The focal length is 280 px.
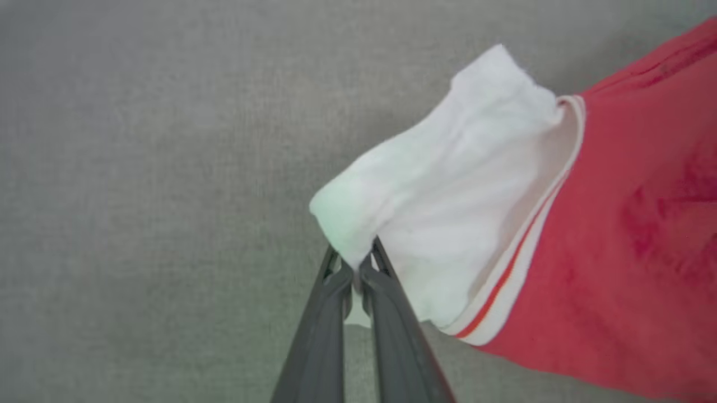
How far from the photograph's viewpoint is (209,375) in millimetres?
133

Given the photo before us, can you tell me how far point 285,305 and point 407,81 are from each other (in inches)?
6.32

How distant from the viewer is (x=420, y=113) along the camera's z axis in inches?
7.08

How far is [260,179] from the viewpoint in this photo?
0.162m

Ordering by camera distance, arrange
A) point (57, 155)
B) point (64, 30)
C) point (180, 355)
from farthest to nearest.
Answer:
point (64, 30), point (57, 155), point (180, 355)

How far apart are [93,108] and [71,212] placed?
0.073m

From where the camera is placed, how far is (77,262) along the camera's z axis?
14.4 centimetres

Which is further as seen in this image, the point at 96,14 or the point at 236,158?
the point at 96,14

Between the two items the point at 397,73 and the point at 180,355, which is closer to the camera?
the point at 180,355

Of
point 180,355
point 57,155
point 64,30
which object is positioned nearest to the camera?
point 180,355

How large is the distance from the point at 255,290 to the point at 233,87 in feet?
0.431

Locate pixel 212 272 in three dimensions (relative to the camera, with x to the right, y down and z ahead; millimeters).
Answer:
(-77, 43, 145)

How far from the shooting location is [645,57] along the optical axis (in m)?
0.204

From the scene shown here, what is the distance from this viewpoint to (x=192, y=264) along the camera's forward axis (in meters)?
0.146

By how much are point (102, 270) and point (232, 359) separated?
86 mm

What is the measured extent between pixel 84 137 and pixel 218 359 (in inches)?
6.36

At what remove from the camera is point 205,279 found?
0.473 ft

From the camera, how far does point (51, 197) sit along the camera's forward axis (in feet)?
0.509

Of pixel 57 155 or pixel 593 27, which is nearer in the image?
pixel 57 155

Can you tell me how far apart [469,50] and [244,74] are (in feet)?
0.536

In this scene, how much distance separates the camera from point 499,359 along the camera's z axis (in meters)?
0.141

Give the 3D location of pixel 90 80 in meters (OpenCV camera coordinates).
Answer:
(-0.187, -0.078, 0.184)

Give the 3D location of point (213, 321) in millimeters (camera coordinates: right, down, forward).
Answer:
(-73, 66, 139)
